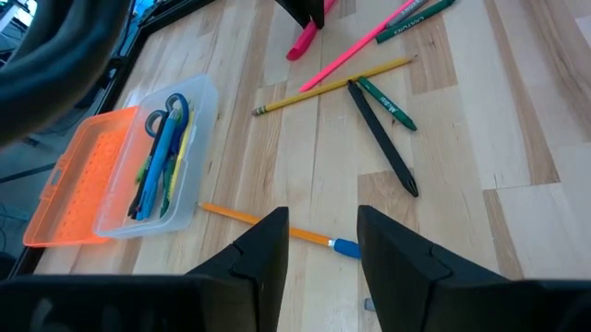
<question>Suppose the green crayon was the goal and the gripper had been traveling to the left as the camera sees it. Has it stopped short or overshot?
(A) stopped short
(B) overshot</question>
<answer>(B)</answer>
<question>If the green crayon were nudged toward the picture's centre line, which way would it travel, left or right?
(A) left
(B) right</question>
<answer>(A)</answer>
